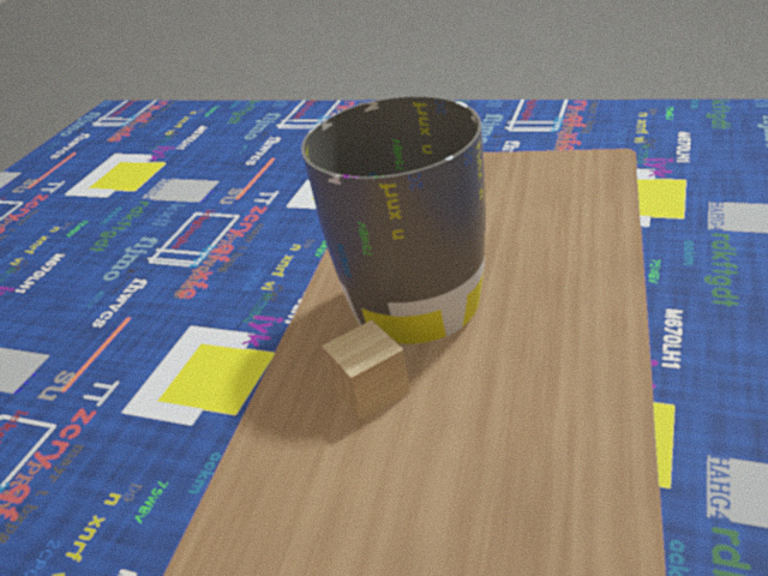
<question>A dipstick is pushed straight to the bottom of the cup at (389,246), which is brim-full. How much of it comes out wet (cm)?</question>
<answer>10.6</answer>
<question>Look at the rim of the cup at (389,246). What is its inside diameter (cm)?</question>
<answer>9.0</answer>
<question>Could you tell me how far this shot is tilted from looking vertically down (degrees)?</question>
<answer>54</answer>
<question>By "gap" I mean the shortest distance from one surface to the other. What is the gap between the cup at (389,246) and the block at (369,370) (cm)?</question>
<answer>1.2</answer>
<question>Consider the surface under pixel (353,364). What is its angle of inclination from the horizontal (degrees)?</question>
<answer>0</answer>
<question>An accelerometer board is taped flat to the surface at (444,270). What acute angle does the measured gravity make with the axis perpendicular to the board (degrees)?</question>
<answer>86</answer>
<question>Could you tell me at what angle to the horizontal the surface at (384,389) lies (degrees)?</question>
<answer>90</answer>
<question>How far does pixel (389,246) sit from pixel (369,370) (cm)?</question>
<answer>6.2</answer>
